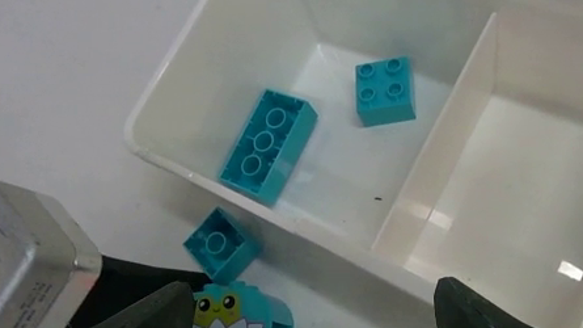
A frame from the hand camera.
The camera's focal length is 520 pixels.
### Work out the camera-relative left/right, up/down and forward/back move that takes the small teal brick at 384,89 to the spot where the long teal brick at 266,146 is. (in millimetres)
Left by 69 millimeters, down by 28 millimeters and forward by 24 millimeters

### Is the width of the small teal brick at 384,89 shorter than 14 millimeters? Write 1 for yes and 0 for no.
0

